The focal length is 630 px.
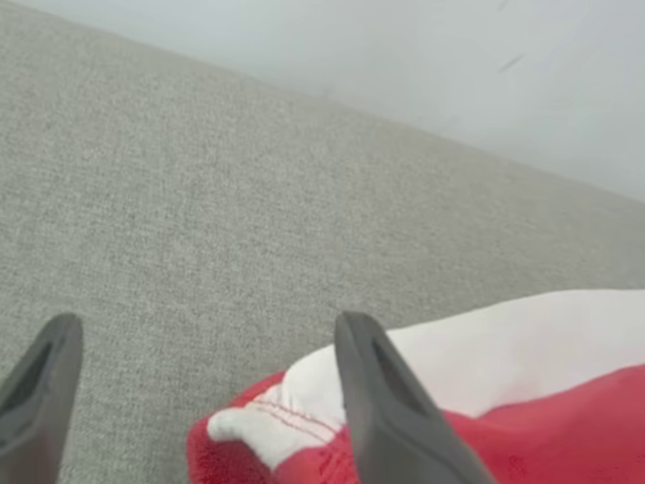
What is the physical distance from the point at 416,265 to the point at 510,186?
125mm

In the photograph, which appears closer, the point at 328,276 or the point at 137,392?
the point at 137,392

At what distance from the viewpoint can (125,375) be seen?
164 millimetres

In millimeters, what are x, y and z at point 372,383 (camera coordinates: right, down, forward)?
(7, 20, 91)

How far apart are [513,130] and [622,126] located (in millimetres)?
85

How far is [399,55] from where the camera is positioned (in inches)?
19.68

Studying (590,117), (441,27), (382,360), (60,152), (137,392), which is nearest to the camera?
(382,360)

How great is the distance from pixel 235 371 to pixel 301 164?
12.8 centimetres

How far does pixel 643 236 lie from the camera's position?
0.388 metres

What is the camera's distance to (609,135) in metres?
0.564

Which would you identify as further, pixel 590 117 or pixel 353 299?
pixel 590 117

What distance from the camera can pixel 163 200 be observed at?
0.730 feet

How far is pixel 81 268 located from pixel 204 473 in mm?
77

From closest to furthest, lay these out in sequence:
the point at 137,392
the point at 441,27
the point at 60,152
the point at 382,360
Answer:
1. the point at 382,360
2. the point at 137,392
3. the point at 60,152
4. the point at 441,27

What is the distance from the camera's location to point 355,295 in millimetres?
229

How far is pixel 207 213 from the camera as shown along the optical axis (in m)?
0.228

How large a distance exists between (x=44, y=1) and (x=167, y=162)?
276 millimetres

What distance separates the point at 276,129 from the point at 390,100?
0.784 feet

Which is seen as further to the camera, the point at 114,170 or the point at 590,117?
the point at 590,117

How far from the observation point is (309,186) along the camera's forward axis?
27.3 cm

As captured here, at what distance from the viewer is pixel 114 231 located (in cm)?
20.1

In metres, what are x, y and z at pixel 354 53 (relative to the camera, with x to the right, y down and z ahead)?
(0.021, -0.138, 0.494)

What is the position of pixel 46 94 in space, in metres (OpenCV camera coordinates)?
(-0.110, -0.060, 0.244)
